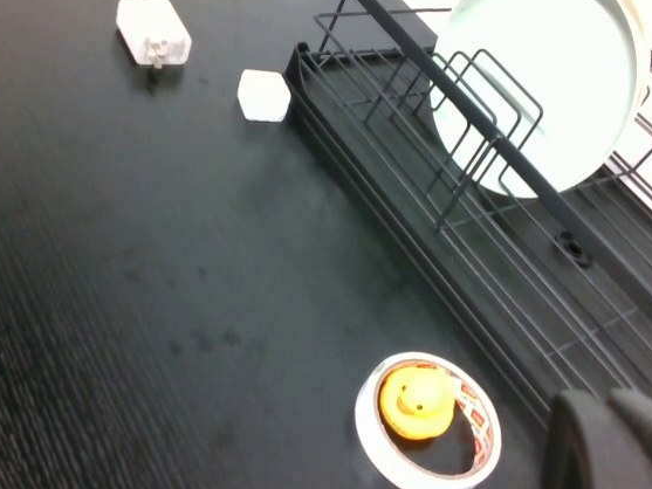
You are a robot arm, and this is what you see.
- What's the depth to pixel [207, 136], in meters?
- Its depth is about 0.569 m.
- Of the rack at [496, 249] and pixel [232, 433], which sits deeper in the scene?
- Probably the rack at [496, 249].
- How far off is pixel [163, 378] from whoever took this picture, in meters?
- Approximately 0.420 m.
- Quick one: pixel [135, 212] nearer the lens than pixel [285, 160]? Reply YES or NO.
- YES.
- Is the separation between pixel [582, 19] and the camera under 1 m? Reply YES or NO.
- YES.
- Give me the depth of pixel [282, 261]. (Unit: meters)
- It's roughly 0.512 m from the lens.
